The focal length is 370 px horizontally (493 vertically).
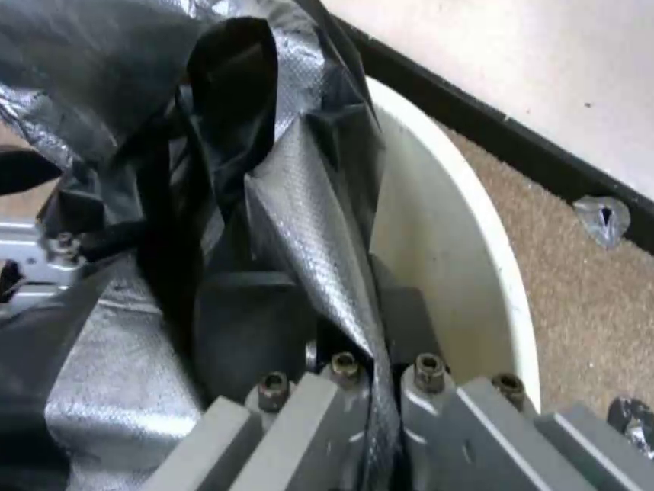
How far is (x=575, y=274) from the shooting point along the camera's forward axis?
1.407ft

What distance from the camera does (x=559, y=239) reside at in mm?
442

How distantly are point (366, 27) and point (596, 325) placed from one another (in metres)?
0.397

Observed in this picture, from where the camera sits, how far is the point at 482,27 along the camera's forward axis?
16.29 inches

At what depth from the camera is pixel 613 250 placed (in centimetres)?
43.2

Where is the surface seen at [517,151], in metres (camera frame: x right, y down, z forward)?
(0.237, -0.088, 0.456)

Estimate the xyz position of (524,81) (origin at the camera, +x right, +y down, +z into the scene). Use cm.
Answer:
(22.5, -14.1, 41.9)

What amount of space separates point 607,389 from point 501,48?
307mm

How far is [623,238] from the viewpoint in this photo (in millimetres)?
434

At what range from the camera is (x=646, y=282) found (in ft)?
1.374

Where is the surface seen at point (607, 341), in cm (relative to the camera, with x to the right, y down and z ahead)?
(31.7, 8.1, 40.6)

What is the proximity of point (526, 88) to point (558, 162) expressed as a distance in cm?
7.8

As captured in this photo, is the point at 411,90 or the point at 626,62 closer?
the point at 626,62

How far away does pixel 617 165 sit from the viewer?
40.3 cm

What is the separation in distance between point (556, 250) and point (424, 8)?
270 millimetres

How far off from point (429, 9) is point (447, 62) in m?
0.054

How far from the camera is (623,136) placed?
38.7 cm

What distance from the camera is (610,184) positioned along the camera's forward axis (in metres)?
0.412

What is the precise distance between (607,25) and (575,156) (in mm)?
113
